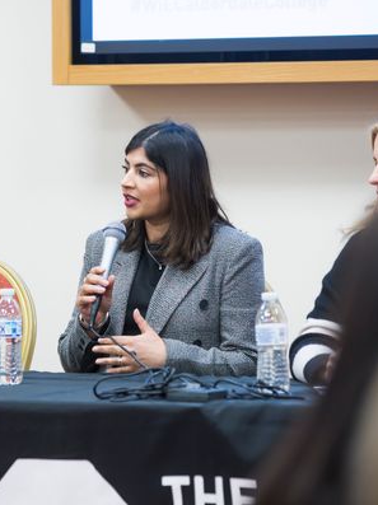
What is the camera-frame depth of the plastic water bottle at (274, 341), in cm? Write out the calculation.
Edges: (270, 291), (274, 387)
Physical size parallel to the image plane ≈ 21.6 cm
Size in pixels = √((274 - 270)² + (387 - 291)²) = 96 px
Focal length ≈ 2150 px
Distance = focal length · physical size / size in pixels = 2150 · 21.6 / 96 = 483.8 cm
